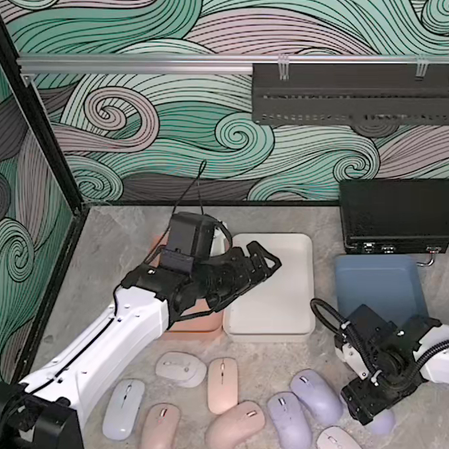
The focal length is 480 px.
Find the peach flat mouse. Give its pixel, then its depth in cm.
(222, 372), 91.9 cm
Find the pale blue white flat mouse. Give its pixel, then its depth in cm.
(118, 420), 87.0 cm
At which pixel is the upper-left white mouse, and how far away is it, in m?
(187, 369), 0.915 m
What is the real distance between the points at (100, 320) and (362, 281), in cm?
66.7
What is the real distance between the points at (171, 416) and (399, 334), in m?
0.461
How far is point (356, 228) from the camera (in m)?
1.101
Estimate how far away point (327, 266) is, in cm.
111.2
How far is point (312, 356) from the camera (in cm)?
97.0
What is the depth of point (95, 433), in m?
0.859
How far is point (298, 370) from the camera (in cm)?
94.2
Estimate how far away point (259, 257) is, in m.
0.753
